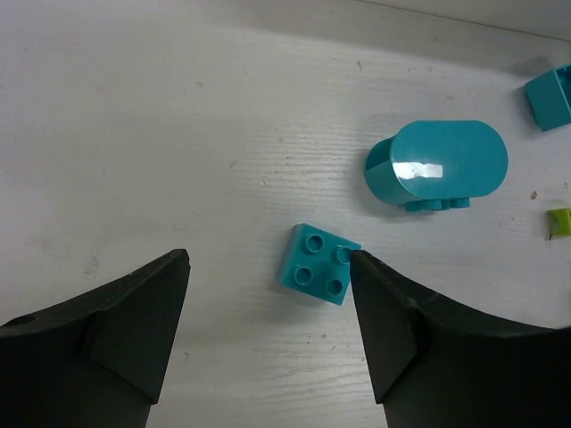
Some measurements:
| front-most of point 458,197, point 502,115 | point 458,197 |
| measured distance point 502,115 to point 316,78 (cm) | 11.7 |
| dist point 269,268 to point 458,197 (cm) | 9.9 |
